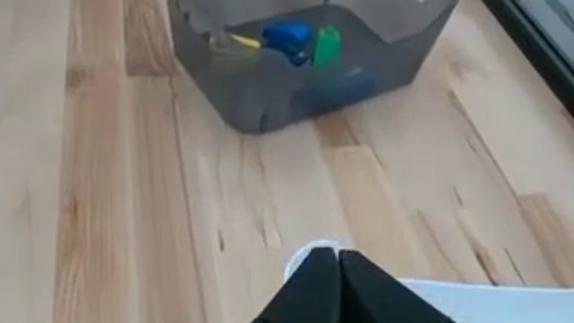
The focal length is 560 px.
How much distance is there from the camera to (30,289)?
296 millimetres

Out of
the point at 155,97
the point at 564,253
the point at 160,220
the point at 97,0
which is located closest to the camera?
the point at 160,220

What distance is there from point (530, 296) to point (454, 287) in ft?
0.134

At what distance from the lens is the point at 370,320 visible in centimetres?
7.4

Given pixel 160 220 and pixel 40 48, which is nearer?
pixel 160 220

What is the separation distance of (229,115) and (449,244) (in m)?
0.173

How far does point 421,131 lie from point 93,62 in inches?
10.10

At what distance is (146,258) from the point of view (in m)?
0.319

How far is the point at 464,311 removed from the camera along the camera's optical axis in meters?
0.278

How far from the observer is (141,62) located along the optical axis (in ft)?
1.432

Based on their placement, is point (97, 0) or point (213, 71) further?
point (97, 0)

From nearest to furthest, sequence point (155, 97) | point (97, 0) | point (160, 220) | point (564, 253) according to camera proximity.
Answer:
point (160, 220), point (564, 253), point (155, 97), point (97, 0)

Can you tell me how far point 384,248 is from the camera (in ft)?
1.148

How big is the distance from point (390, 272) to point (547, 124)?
0.216 metres

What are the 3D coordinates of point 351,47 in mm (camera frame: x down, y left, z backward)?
(-99, -56, -488)

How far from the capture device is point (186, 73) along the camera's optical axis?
43.6 cm

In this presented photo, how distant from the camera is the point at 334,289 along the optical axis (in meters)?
0.084

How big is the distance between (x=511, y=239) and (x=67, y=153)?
0.297 metres

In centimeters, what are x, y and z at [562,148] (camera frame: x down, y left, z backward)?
(-1.0, -21.7, -44.1)

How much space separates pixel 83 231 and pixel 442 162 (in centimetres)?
25.1

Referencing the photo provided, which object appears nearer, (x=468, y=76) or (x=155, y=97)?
(x=155, y=97)

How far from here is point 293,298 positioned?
0.081 meters

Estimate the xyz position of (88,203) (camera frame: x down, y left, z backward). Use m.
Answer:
(0.026, 0.121, -0.339)
